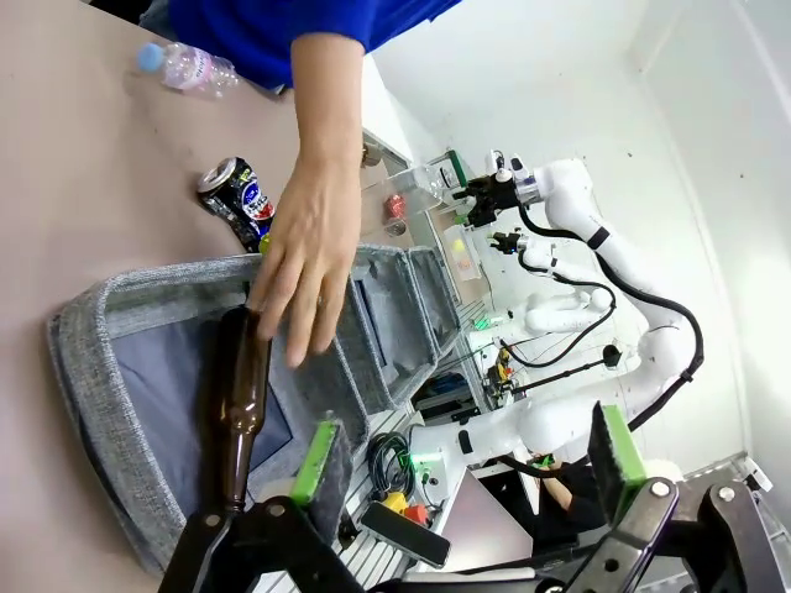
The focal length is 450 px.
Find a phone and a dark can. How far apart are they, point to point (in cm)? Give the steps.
Phone: pixel (388, 525), depth ≈ 70.3 cm
Dark can: pixel (229, 192), depth ≈ 47.8 cm
Difference in the image plane ≈ 53.7 cm
Depth difference = 70.3 - 47.8 = 22.5 cm
Straight-line distance = sqrt(difference in the image plane^2 + depth difference^2) = sqrt(53.7^2 + 22.5^2) = 58.2 cm
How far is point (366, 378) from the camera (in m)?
0.54
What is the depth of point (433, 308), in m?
1.13
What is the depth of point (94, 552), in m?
0.23
